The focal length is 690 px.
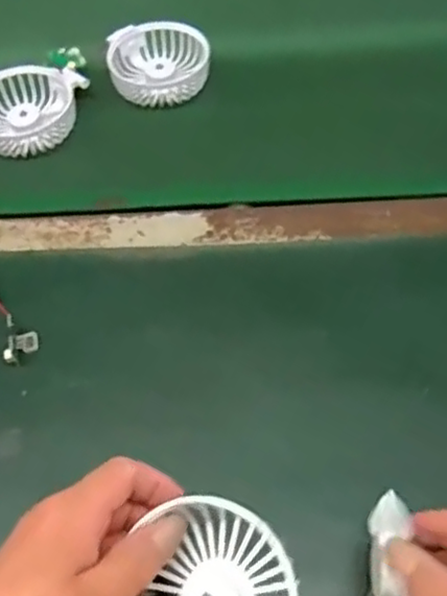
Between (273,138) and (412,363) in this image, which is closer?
(412,363)

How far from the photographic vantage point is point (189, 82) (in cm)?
60.2

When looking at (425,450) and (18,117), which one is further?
(18,117)

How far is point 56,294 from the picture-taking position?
0.49 metres

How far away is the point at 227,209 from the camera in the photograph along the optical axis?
0.54m

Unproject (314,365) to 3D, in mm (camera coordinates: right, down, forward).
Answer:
(61, 45, 468)

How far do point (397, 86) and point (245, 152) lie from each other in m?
0.16

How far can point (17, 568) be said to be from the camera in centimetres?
29.9

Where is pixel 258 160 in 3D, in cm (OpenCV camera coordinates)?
(3.1, -12.3, 61.0)

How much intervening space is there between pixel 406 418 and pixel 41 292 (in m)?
0.26

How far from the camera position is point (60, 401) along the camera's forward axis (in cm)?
45.7

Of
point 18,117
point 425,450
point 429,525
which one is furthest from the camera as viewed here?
point 18,117

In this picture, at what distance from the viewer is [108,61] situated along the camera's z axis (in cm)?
60.9

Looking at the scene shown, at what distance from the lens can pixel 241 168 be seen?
604 millimetres

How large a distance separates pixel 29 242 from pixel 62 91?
0.539 feet

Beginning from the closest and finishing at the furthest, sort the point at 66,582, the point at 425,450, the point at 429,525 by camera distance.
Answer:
the point at 66,582 < the point at 429,525 < the point at 425,450

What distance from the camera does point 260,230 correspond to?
52.7 centimetres

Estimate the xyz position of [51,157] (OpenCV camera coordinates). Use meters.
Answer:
(-0.148, -0.122, 0.585)

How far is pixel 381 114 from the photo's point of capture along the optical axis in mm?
629

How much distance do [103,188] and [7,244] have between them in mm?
99

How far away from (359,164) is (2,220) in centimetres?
30.6

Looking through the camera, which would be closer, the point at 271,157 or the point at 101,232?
the point at 101,232

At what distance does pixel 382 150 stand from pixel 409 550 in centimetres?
37.3
